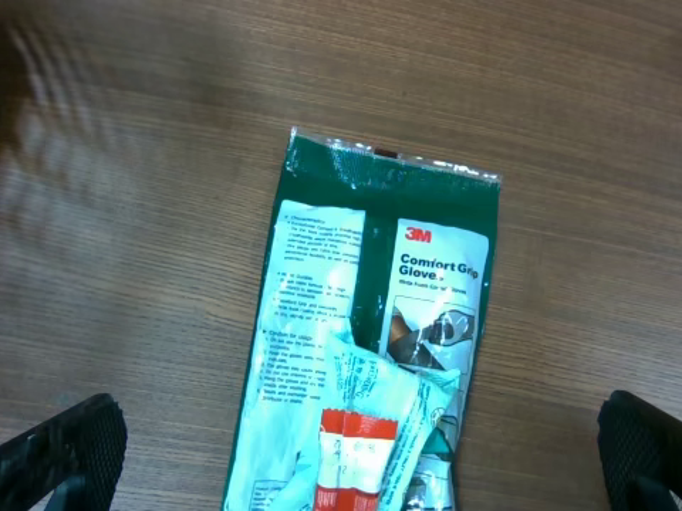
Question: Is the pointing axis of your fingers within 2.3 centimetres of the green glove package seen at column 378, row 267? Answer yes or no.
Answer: No.

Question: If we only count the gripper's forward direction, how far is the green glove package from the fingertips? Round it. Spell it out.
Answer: Seventeen centimetres.

